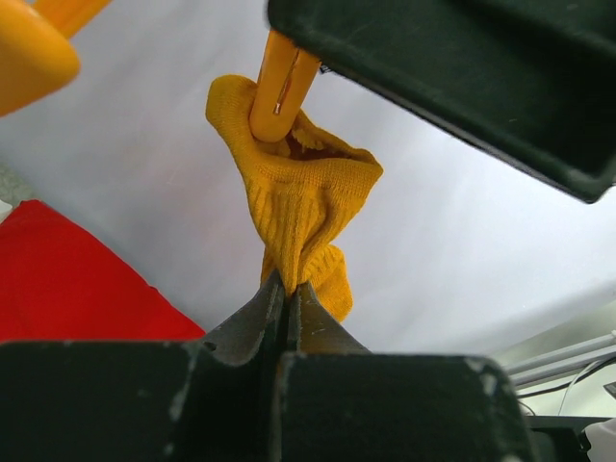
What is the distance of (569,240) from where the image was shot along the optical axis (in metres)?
0.518

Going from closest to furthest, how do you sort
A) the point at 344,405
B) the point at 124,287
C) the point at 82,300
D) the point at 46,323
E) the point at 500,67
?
the point at 344,405 < the point at 500,67 < the point at 46,323 < the point at 82,300 < the point at 124,287

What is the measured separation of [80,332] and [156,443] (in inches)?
16.33

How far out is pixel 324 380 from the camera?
0.105 feet

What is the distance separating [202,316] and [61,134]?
32.5 cm

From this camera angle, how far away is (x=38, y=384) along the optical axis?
0.104 feet

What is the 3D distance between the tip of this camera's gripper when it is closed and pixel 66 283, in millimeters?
335

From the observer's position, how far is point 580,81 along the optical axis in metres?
0.075

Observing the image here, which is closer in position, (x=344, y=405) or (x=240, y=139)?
(x=344, y=405)

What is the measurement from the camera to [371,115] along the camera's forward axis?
0.418 m

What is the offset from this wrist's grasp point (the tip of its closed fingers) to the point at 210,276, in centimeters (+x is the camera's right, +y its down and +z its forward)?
(-13.7, 4.6, 40.9)

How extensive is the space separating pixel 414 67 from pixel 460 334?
620 millimetres

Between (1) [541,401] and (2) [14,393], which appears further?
(1) [541,401]

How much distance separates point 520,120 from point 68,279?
1.404ft

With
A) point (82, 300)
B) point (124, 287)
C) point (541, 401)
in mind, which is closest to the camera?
point (82, 300)

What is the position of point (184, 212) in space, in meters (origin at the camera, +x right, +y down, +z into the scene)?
(-0.162, -0.028, 0.498)

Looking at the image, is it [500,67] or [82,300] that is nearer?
[500,67]

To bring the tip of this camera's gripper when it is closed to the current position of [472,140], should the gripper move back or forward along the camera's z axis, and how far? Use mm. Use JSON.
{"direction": "back", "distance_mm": 68}

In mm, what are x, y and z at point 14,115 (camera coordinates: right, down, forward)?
(-344, -139, 439)

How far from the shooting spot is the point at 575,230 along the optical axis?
1.668 ft

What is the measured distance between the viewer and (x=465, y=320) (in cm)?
59.9

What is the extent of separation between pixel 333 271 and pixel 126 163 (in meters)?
0.398

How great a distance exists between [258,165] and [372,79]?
5.7 cm

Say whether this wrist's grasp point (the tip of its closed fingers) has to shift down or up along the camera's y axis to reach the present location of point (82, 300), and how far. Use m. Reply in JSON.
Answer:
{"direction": "down", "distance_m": 0.052}

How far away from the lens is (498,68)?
0.077 meters

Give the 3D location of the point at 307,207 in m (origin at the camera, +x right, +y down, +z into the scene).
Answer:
(0.000, -0.009, 0.128)

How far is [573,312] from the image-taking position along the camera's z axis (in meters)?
0.598
